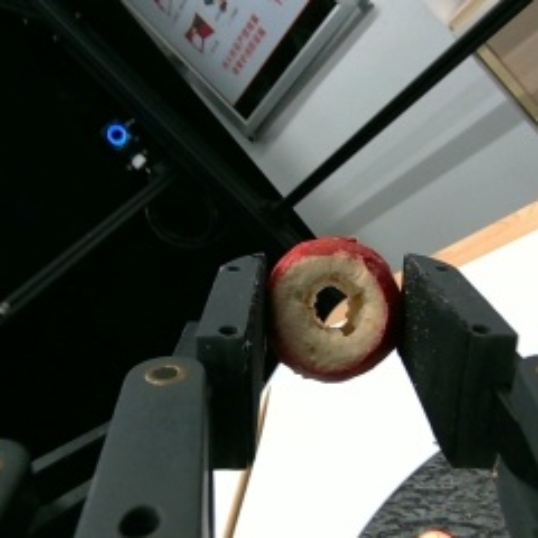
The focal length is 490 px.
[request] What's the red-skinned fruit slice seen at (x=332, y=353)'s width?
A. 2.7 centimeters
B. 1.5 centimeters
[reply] A
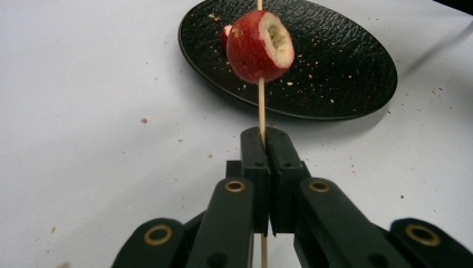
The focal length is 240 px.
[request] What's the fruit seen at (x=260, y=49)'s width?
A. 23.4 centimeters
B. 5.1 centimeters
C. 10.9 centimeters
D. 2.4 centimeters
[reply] D
